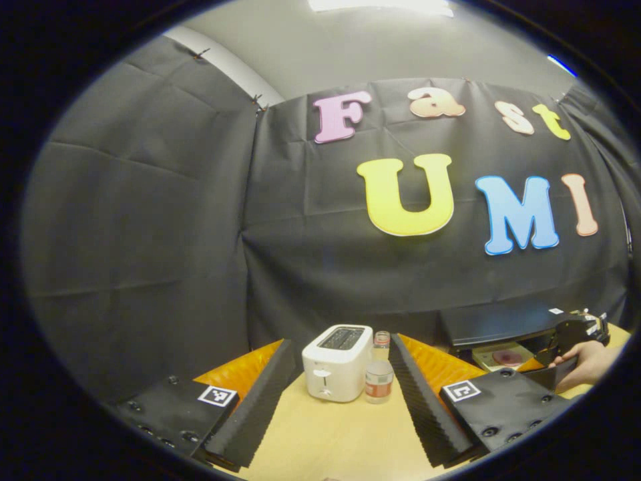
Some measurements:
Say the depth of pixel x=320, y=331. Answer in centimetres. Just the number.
76.3
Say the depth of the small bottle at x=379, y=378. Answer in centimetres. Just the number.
35.4
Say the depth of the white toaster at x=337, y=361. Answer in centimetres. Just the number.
37.7
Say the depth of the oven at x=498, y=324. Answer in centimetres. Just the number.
32.0
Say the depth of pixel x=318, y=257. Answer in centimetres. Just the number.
78.2
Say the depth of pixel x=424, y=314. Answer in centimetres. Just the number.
63.2
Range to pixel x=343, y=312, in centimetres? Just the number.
73.2
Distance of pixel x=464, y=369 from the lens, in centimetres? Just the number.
7.4
